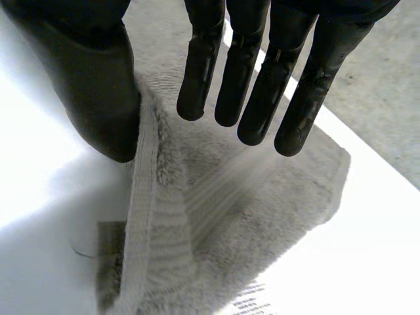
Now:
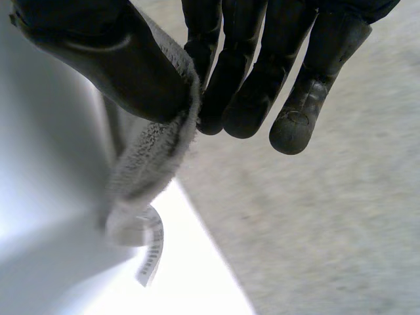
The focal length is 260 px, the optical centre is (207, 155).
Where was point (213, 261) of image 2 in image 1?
[413, 192]
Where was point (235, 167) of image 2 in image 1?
[416, 76]
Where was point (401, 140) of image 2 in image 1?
out of view
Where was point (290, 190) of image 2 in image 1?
out of view
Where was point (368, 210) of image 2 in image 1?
out of view
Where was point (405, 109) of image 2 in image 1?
out of view
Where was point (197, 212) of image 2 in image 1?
[370, 144]
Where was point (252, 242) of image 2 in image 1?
out of view
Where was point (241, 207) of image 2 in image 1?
out of view
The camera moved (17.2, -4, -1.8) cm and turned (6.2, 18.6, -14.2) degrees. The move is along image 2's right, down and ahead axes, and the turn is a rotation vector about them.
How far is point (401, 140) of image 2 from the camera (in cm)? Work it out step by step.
Match in image 1: out of view, so can't triangulate
Estimated depth ≈ 50.9 cm
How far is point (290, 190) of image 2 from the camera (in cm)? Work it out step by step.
Match in image 1: out of view, so can't triangulate
Estimated depth ≈ 58.1 cm
